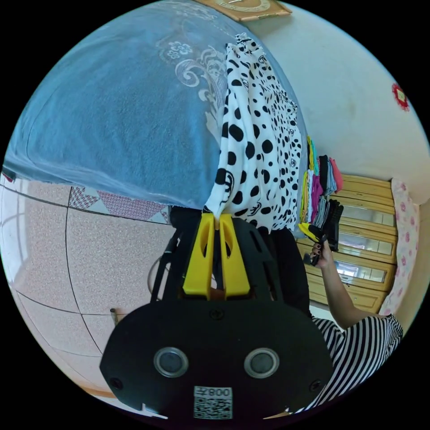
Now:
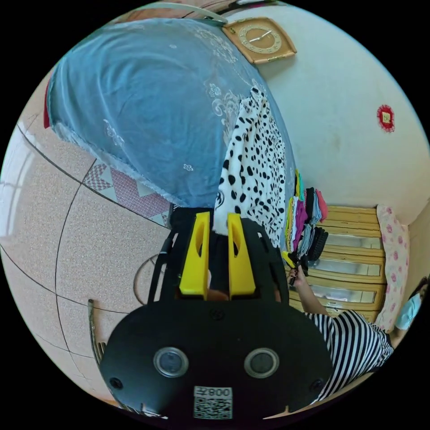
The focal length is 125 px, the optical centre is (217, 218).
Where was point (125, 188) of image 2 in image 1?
[113, 197]
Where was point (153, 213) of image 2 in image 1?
[151, 214]
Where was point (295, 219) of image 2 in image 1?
[311, 197]
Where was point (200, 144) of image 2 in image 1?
[161, 157]
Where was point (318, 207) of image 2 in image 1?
[333, 177]
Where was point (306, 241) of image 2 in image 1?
[320, 215]
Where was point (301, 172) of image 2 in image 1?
[314, 139]
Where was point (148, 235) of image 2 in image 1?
[151, 237]
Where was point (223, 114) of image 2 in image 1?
[202, 82]
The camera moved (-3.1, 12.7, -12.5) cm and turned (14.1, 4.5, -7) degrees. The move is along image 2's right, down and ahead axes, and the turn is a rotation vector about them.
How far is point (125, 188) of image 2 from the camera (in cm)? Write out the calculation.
In image 1: (113, 197)
Lens distortion: too large to triangulate
Depth by eye: about 65.4 cm
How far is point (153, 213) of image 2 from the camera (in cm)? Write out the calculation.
In image 1: (151, 214)
Lens distortion: too large to triangulate
Depth by eye: about 81.8 cm
